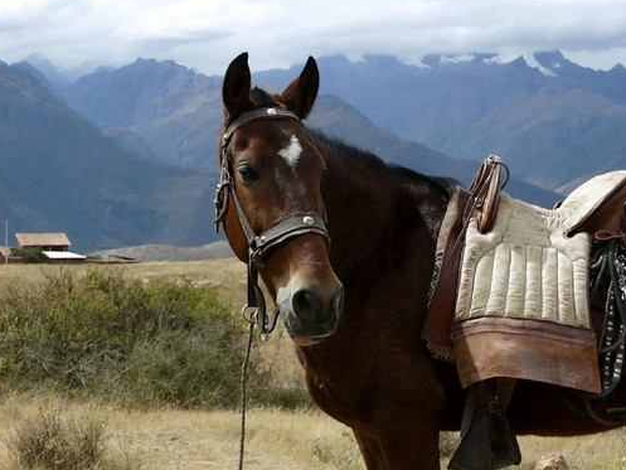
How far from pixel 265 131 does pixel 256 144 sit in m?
0.07

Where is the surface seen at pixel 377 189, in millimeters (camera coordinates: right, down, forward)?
(266, -187, 4018)

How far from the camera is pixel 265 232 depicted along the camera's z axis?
3.56m

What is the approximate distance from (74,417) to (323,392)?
6.78 m

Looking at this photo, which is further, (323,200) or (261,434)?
(261,434)

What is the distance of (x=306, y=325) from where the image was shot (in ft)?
10.9

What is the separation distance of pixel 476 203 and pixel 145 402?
27.9 feet

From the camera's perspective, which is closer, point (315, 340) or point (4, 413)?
point (315, 340)

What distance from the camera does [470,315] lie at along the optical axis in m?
3.78

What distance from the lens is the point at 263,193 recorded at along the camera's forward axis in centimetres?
360

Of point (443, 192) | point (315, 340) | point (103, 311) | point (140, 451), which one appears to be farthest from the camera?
point (103, 311)

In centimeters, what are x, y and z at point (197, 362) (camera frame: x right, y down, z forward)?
(-151, 166, 1254)

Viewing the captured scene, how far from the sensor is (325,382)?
3830 millimetres

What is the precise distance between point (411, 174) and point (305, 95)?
2.03ft

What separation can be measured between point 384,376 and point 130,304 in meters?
10.5

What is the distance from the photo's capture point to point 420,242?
4.03 metres

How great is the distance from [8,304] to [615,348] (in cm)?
1145

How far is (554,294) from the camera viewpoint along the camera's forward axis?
386cm

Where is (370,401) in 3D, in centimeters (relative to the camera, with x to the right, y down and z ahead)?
(23, 65, 379)

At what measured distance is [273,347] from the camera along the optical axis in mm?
18846

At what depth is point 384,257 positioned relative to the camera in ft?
12.9

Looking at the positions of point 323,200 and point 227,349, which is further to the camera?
point 227,349

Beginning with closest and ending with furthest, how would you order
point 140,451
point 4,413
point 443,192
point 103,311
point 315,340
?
1. point 315,340
2. point 443,192
3. point 140,451
4. point 4,413
5. point 103,311
